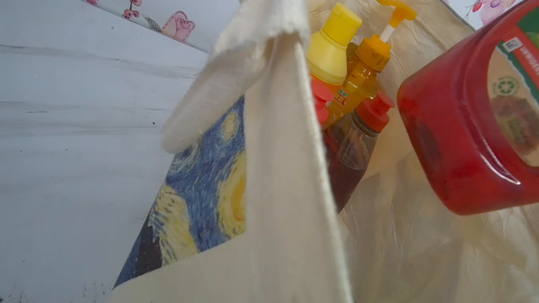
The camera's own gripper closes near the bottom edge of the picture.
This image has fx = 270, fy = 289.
[INFO] the dark-red Fairy bottle near <527, 106> left-right offset relative to the gripper: 98 millimetres to the right
[INFO] gripper advance needed to reach the dark-red Fairy bottle near <527, 106>: 50 millimetres
